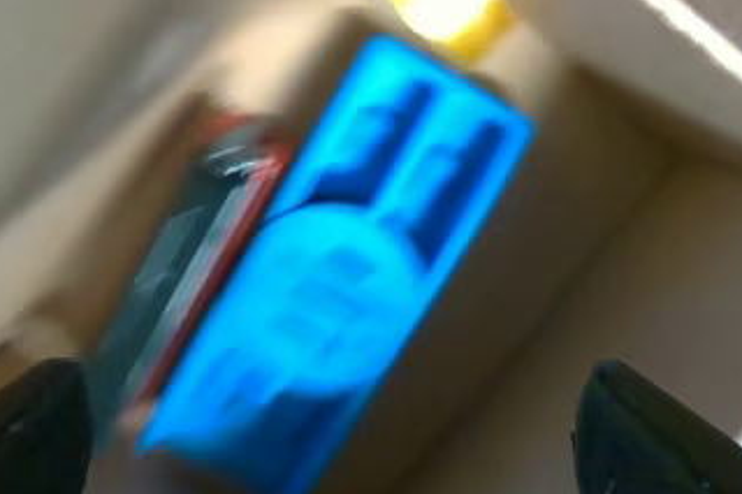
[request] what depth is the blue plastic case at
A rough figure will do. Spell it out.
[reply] Twenty-one centimetres.
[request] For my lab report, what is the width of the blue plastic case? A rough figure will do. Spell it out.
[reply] Five centimetres.
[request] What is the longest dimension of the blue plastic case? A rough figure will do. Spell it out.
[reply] Fourteen centimetres.
